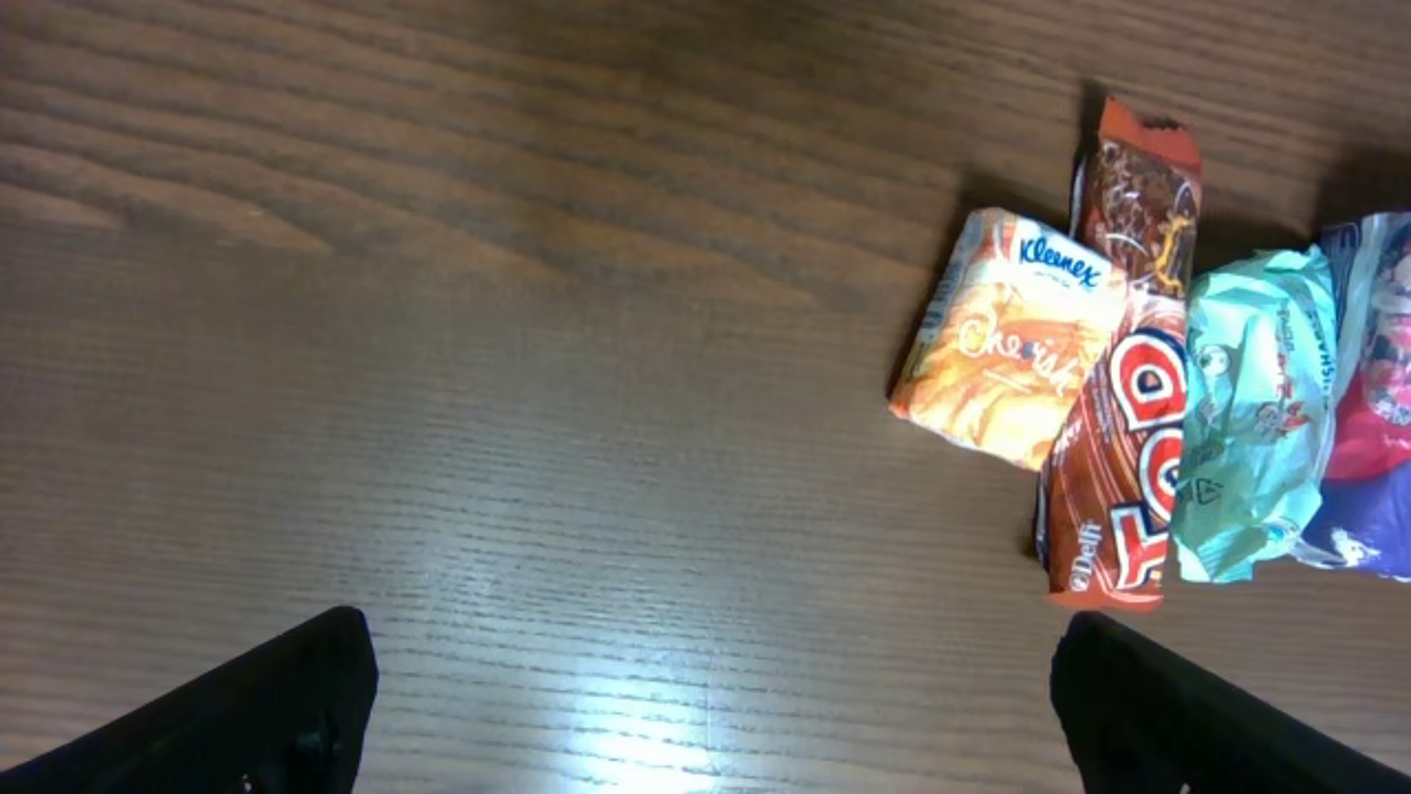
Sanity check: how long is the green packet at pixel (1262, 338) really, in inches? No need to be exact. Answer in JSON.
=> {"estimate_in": 4}
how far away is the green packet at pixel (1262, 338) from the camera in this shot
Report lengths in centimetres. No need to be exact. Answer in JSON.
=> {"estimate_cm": 24}
